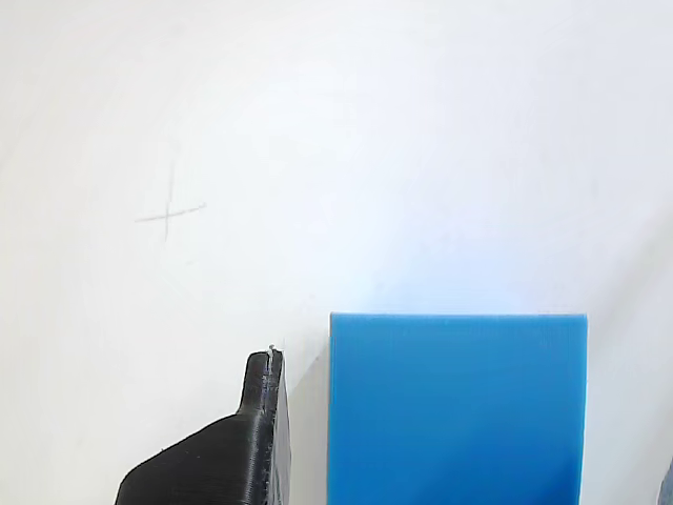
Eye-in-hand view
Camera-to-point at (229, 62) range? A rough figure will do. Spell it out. eight inches
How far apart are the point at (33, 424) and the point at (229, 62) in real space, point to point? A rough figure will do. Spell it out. five inches
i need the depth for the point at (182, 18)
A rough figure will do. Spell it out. eight inches
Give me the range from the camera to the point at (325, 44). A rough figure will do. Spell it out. eight inches
